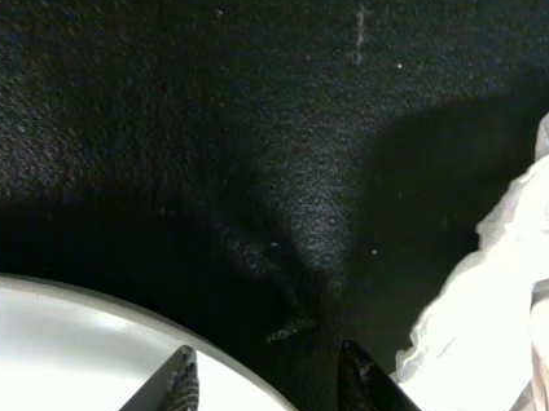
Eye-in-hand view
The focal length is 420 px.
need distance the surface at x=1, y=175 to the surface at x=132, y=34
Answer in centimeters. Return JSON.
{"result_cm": 3.9}

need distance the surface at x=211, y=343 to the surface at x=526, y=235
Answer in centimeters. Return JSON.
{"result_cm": 7.2}

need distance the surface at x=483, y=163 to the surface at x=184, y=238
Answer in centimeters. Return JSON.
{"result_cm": 7.5}

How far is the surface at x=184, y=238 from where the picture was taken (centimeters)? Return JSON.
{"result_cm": 9.3}

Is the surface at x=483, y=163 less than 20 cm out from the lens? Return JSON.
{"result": true}

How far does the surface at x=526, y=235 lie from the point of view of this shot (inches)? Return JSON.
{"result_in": 3.3}

